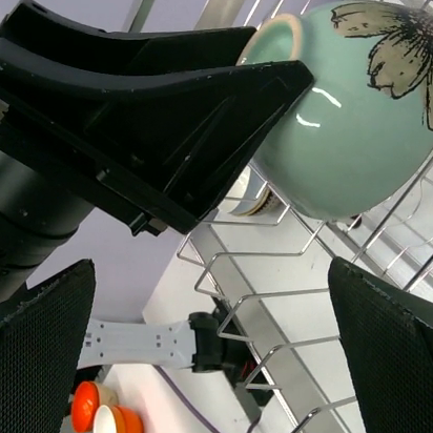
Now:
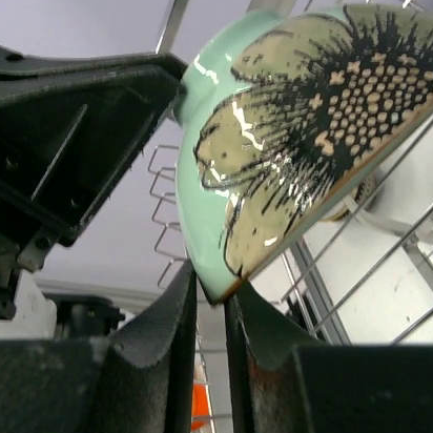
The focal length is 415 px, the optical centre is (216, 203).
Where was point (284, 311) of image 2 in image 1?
[211, 310]
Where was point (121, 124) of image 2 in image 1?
moved
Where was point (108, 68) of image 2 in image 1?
moved
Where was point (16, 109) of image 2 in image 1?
moved
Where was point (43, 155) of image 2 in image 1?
moved
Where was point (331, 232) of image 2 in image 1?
[247, 231]
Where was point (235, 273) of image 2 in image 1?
moved
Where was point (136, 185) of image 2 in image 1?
hidden
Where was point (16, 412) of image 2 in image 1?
on the gripper
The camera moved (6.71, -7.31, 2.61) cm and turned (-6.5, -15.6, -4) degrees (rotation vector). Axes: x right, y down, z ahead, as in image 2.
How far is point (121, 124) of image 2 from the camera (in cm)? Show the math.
Match in image 1: it moved, so can't triangulate
Depth by eye ≈ 13.0 cm
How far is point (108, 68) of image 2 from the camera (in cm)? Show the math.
Match in image 1: it moved, so can't triangulate
Depth by eye ≈ 12.5 cm
